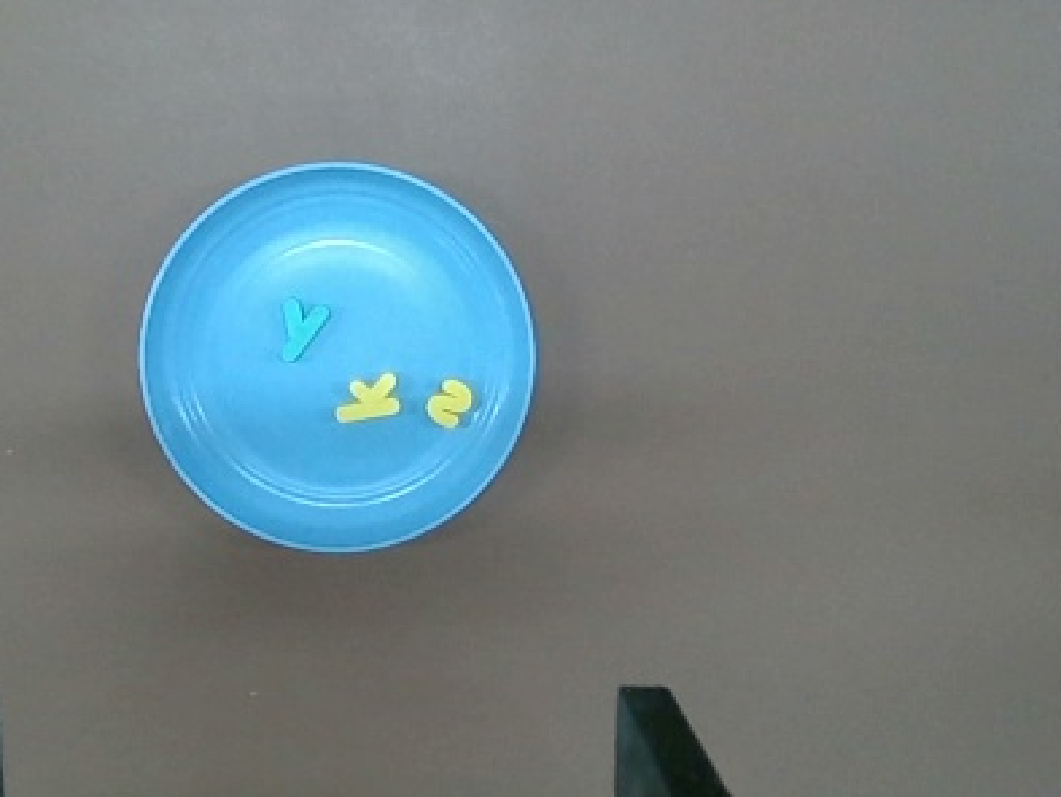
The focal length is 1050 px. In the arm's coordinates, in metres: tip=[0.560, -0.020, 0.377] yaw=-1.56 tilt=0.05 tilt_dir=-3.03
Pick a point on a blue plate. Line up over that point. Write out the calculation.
Blue plate: at (335, 324)
Where the gripper would land: (354, 335)
Gap right in the picture ~ -0.010 m
Gap up in the picture ~ 0.006 m
Picture right, in the arm's axes = (cos(yaw), sin(yaw)) = (cos(-1.56), sin(-1.56)) = (0.011, -1.000)
Picture up, in the arm's axes = (-sin(yaw), cos(yaw)) = (1.000, 0.011)
Move = gap right * picture right + gap up * picture up = -0.010 * (0.011, -1.000) + 0.006 * (1.000, 0.011) = (0.006, 0.010) m
Target = tip + move = (0.560, -0.020) + (0.006, 0.010) = (0.566, -0.010) m
Length of the move = sqrt(0.006**2 + 0.010**2) = 0.012 m
Lined up before the move (within 0.02 m)? 0.012 < 0.02, so yes
